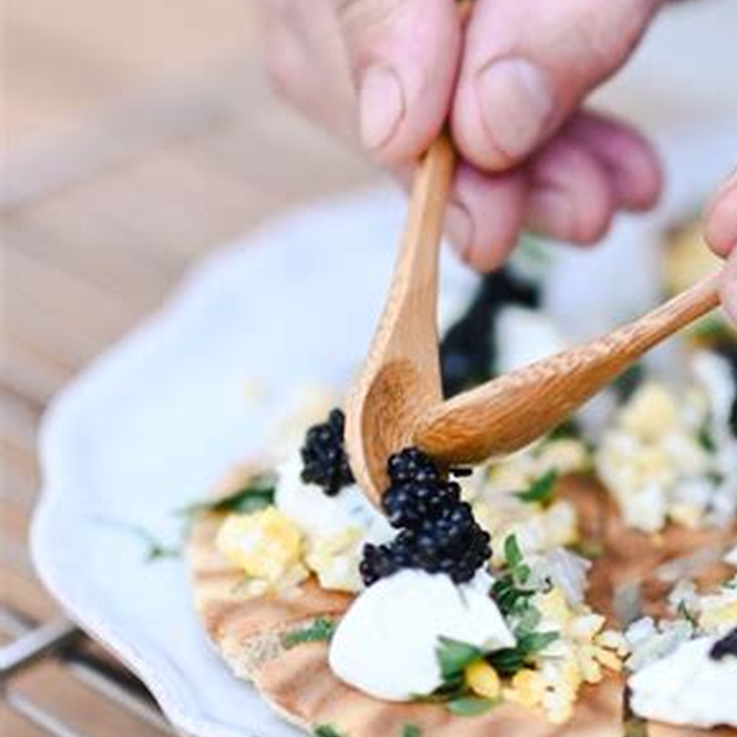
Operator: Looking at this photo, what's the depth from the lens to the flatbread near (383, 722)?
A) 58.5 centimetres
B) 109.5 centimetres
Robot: A
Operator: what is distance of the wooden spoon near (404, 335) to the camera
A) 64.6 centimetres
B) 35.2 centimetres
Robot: A
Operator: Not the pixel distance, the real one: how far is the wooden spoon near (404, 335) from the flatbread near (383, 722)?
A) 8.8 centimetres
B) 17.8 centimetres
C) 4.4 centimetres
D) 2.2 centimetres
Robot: A
